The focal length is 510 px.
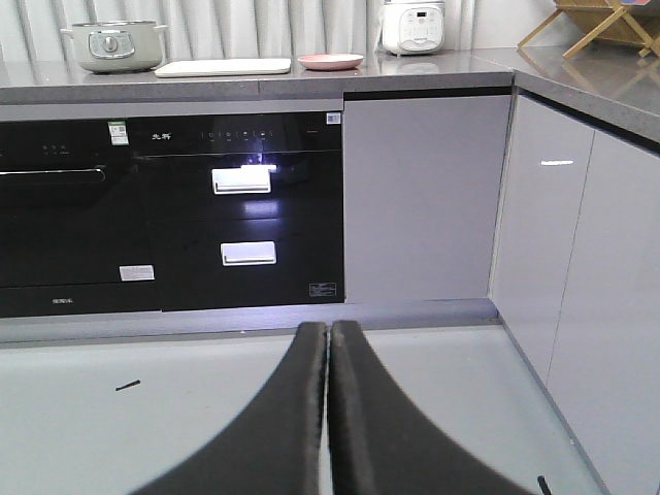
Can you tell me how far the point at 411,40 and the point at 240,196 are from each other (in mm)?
791

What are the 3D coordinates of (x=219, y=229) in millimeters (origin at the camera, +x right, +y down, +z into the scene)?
(-334, -10, 1539)

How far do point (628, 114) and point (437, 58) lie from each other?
89.3 cm

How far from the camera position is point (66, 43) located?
6.245ft

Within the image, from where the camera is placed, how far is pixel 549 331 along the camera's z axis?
4.075ft

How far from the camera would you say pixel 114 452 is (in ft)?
4.165

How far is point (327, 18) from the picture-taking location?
189.0cm

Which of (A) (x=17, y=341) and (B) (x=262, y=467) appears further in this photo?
(A) (x=17, y=341)

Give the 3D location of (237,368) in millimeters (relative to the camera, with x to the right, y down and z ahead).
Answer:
(-280, 411, 1554)

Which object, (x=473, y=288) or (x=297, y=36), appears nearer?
(x=473, y=288)

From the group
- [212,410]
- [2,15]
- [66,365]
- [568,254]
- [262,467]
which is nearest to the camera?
[262,467]

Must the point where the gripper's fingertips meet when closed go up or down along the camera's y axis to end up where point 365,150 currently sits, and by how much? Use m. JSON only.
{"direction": "up", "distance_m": 0.264}

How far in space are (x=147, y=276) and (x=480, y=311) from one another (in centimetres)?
107.2

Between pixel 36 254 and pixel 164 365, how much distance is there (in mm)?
502

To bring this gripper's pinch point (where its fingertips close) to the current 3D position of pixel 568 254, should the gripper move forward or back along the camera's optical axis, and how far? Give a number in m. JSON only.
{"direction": "forward", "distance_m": 1.002}

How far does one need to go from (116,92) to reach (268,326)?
0.843 metres

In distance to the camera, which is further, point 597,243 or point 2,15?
point 2,15

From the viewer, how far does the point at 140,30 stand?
1.484 meters

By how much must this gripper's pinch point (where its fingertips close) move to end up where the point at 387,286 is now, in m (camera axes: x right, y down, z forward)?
(0.183, 0.142, 1.526)

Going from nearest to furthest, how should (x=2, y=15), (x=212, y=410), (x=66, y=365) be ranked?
(x=212, y=410) < (x=66, y=365) < (x=2, y=15)

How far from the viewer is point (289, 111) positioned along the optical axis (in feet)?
4.573

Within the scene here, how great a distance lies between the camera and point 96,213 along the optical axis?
1.493m

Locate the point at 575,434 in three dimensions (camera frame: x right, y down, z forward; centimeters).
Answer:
(53.4, 44.0, 112.7)

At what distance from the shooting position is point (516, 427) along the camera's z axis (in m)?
1.294

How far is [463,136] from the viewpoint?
144.0cm

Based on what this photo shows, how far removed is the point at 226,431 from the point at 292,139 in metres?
1.388

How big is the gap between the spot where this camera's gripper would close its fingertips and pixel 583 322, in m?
1.097
